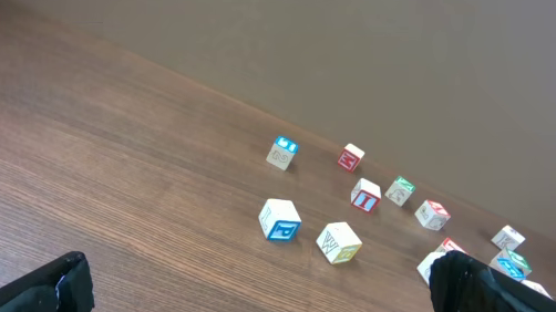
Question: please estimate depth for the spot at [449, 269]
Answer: About 0.095 m

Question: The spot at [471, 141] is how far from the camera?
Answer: About 0.620 m

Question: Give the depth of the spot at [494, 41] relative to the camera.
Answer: About 0.538 m

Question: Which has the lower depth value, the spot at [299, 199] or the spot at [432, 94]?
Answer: The spot at [299, 199]

